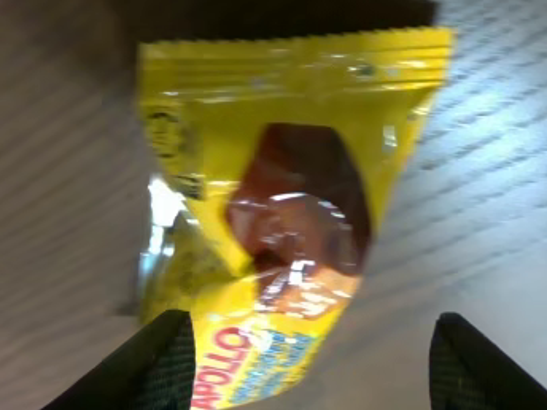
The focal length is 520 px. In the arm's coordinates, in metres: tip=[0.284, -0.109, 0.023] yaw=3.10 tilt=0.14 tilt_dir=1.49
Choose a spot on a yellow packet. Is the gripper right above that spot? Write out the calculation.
Yellow packet: pixel (282, 118)
Going straight down, the gripper lands at: (305, 283)
Gap right in the image ≈ -0.004 m
Gap up in the image ≈ 0.038 m
Image right, in the arm's axes = (cos(yaw), sin(yaw)) = (cos(3.10), sin(3.10)) = (-0.999, 0.042)
Image up, in the arm's axes = (-sin(yaw), cos(yaw)) = (-0.042, -0.999)
Move = gap right × image right + gap up × image up = -0.004 × (-0.999, 0.042) + 0.038 × (-0.042, -0.999) = (0.002, -0.038) m
New position = tip + move = (0.284, -0.109) + (0.002, -0.038) = (0.286, -0.147) m
Distance to move = √(0.002² + (-0.038)²) = 0.038 m
Lined up (within 0.02 m)? 0.038 ≥ 0.02, so no
